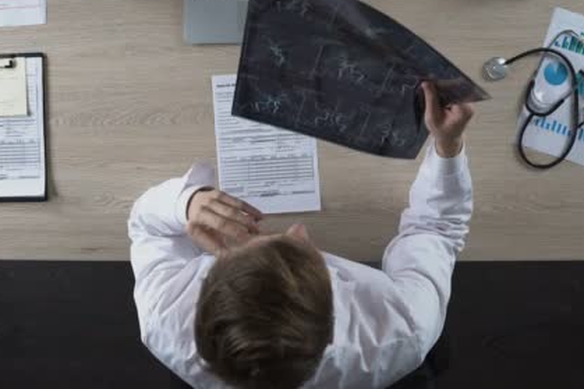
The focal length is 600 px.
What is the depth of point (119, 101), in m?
1.294
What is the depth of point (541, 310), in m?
1.778
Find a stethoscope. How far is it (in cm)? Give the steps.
Position in the image: (537, 96)
Opposite edges: (552, 166), (556, 34)
Apparent span = √((556 − 552)² + (166 − 34)²) = 132 px
True span ≈ 27.4 cm
Depth = focal length × true span / apparent span = 600 × 27.4 / 132 = 124.5 cm
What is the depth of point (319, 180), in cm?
127.5
